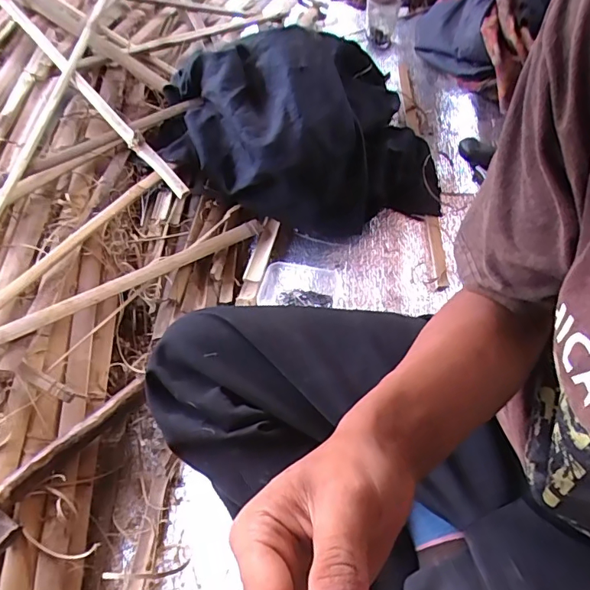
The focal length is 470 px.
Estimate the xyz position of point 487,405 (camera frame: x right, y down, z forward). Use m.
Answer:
(0.136, 0.078, 0.332)

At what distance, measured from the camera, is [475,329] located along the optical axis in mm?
341

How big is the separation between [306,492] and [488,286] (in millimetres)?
231

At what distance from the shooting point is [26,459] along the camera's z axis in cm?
53.3

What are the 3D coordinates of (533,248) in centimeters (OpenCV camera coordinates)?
(16.3, -3.2, 32.1)

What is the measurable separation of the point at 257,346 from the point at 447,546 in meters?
0.27

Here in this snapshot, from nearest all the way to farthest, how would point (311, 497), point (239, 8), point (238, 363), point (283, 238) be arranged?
point (311, 497) < point (238, 363) < point (283, 238) < point (239, 8)

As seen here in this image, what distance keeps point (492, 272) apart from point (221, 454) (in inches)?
12.06

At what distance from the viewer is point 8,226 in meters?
0.64

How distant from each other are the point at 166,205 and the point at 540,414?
1.883ft

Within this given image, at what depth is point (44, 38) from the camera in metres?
0.74

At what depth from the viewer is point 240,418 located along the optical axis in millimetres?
450

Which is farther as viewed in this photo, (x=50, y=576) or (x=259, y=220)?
(x=259, y=220)

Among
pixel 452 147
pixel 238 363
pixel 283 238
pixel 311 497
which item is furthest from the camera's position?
pixel 452 147

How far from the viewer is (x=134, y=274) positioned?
2.005 ft

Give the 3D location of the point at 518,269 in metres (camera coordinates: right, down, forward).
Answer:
(0.161, -0.018, 0.337)

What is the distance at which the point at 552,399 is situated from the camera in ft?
1.22

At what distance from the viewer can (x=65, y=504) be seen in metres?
0.52

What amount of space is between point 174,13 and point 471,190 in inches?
26.28

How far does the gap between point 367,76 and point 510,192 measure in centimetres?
55.2

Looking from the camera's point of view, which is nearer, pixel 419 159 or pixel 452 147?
pixel 419 159

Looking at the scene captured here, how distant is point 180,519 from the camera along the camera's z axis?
0.55 metres

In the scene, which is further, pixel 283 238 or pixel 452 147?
pixel 452 147
